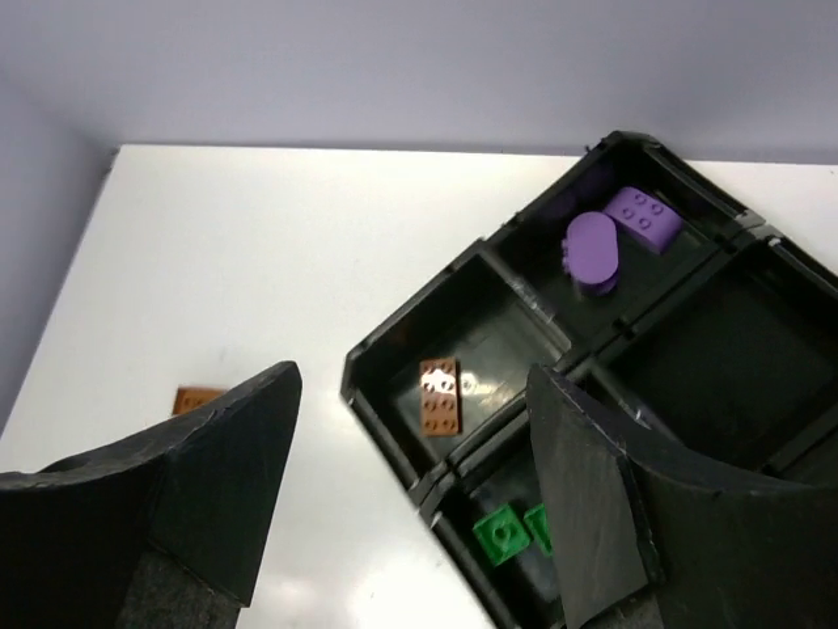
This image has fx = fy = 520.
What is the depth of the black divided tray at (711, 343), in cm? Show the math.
Physical span ≈ 33.5 cm
Edges: (422, 516), (803, 253)
Apparent span = √((803 − 422)² + (516 − 253)²) = 463 px
Depth = focal length × physical span ÷ apparent span = 520 × 33.5 ÷ 463 = 37.6 cm
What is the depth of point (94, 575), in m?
0.063
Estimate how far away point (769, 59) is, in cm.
33.1
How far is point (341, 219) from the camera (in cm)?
54.1
